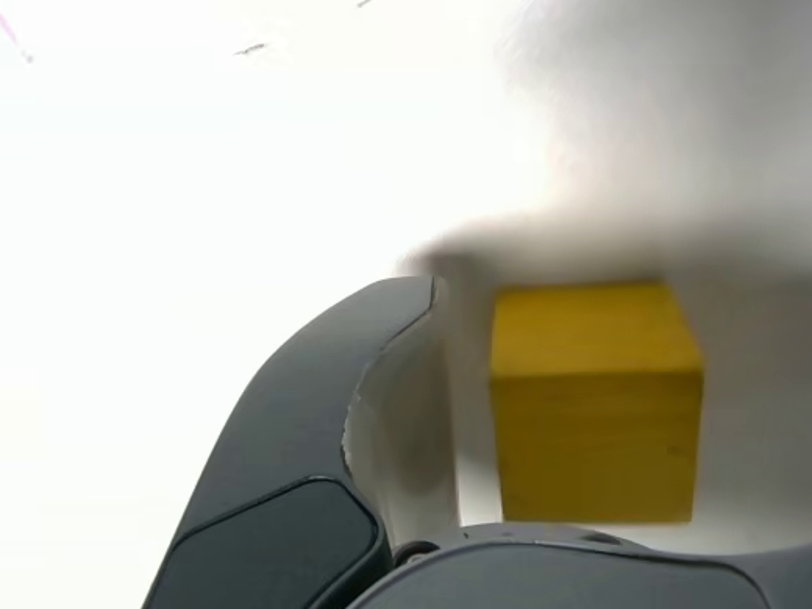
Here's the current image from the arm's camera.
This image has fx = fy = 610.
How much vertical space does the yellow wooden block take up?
4.0 cm
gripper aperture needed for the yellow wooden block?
4.0 cm
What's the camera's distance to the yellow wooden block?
11.7 cm
